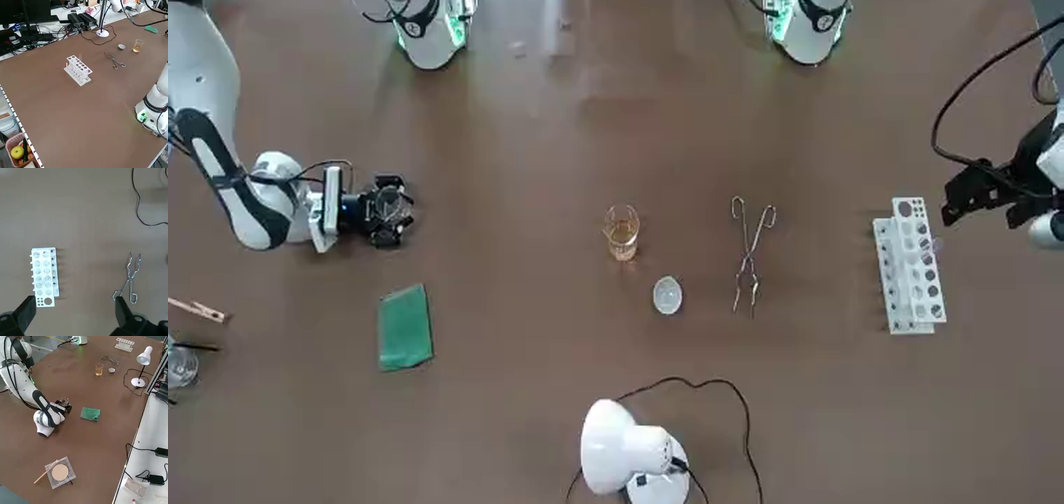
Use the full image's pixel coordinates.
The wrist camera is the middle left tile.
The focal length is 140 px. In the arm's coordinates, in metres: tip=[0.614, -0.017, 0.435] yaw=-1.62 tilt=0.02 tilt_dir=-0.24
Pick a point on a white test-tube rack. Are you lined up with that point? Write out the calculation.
White test-tube rack: pixel (43, 277)
Going straight down, the gripper lands at: (83, 255)
Offset right in the picture ≈ -0.147 m
Offset up in the picture ≈ -0.070 m
Picture right, in the arm's axes = (cos(yaw), sin(yaw)) = (cos(-1.62), sin(-1.62)) = (-0.049, -0.999)
Picture up, in the arm's axes = (-sin(yaw), cos(yaw)) = (0.999, -0.049)
Move = offset right * picture right + offset up * picture up = -0.147 * (-0.049, -0.999) + (-0.070) * (0.999, -0.049) = (-0.063, 0.150) m
Goal = tip + move = (0.614, -0.017) + (-0.063, 0.150) = (0.551, 0.133) m
Distance to move = sqrt((-0.063)^2 + 0.150^2) = 0.163 m
Lined up (within 0.02 m)? 0.163 >= 0.02, so no
